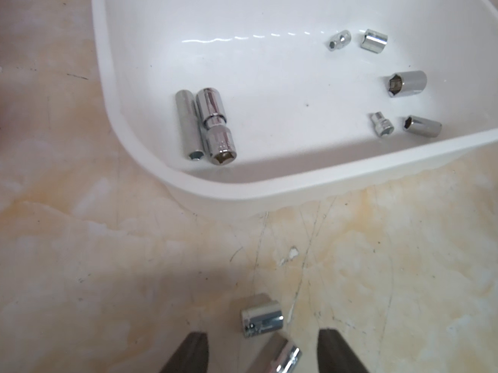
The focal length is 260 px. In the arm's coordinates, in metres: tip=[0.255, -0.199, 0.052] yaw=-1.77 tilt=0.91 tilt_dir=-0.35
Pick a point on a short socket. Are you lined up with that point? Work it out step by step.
Short socket: pixel (408, 83)
Going straight down, the gripper lands at: (248, 337)
Error right in the picture ≈ 0.126 m
Error up in the picture ≈ 0.171 m
Picture right, in the arm's axes = (cos(yaw), sin(yaw)) = (cos(-1.77), sin(-1.77)) = (-0.198, -0.980)
Picture up, in the arm's axes = (-sin(yaw), cos(yaw)) = (0.980, -0.198)
Move = error right * picture right + error up * picture up = 0.126 * (-0.198, -0.980) + 0.171 * (0.980, -0.198) = (0.143, -0.157) m
Goal = tip + move = (0.255, -0.199) + (0.143, -0.157) = (0.398, -0.356) m
Distance to move = sqrt(0.143^2 + (-0.157)^2) = 0.212 m
Lined up (within 0.02 m)? 0.212 >= 0.02, so no
